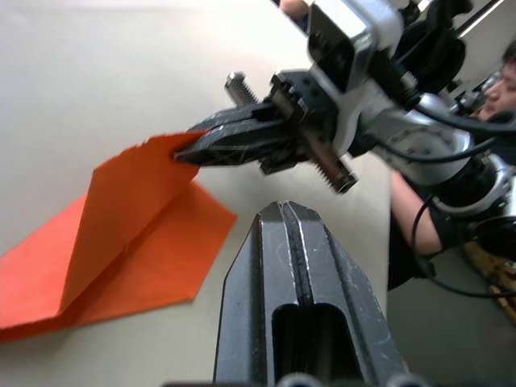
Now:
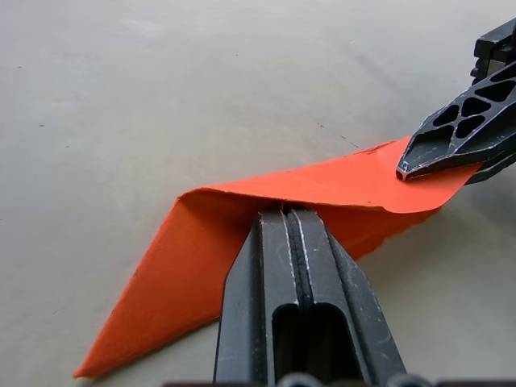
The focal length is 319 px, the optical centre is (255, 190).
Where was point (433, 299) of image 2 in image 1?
[197, 316]
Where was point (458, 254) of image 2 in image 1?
hidden
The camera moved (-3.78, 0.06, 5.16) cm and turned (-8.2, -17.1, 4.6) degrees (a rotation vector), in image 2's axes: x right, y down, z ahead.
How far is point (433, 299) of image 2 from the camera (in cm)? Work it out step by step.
Same point in image 1: (197, 316)
Lens distortion: small
With the camera's turn undone = (197, 316) rotated by (8.2, 17.1, -4.6) degrees = (302, 265)
Disparity in x = 302 - 433 = -131 px
Pixels from centre = 302 - 255 = 47 px
Depth = (focal length · move right - pixels from centre · move ahead) / disparity = (319 · (-3.78) - 47 · 5.16) / (-131) = (-1205.82 - 242.52) / (-131) = -1448.34 / (-131) = 11.1 cm
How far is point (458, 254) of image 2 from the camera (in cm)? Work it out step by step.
Same point in image 1: hidden, so can't triangulate
Depth ≈ 12.2 cm
